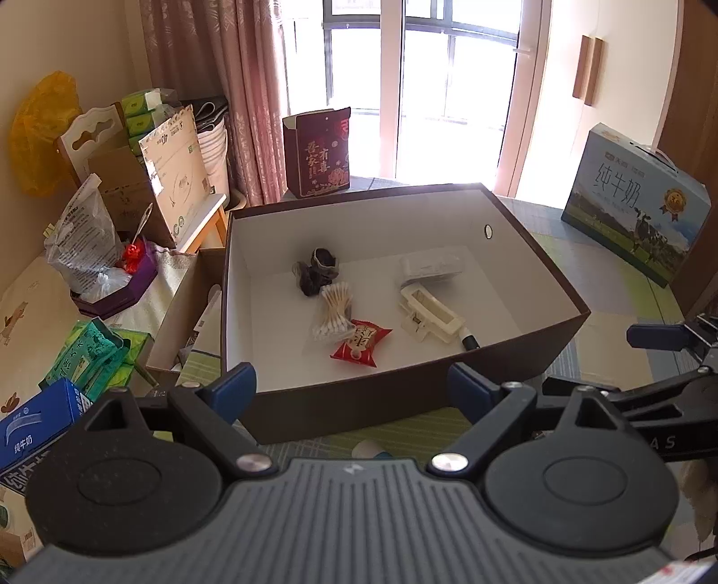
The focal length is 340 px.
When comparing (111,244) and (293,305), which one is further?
(111,244)

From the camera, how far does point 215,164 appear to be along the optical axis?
125.0 centimetres

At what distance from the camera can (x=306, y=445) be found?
1.025 ft

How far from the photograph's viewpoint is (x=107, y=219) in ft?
2.618

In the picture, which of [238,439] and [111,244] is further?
[111,244]

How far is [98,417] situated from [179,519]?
0.051m

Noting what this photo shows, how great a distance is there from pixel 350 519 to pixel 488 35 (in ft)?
6.031

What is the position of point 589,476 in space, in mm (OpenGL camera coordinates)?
(48, -37, -48)

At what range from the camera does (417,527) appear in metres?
0.044

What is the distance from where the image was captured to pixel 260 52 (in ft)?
3.724

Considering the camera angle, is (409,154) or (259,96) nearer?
(259,96)

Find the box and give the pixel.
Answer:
[449, 378]

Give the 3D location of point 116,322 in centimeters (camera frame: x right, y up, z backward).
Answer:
(-67.8, -7.9, -76.0)

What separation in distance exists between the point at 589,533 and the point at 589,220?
653 millimetres

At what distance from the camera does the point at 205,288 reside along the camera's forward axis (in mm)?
762

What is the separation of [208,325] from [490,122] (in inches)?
66.22

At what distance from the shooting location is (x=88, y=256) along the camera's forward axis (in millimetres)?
762

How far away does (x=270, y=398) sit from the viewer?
0.230 metres
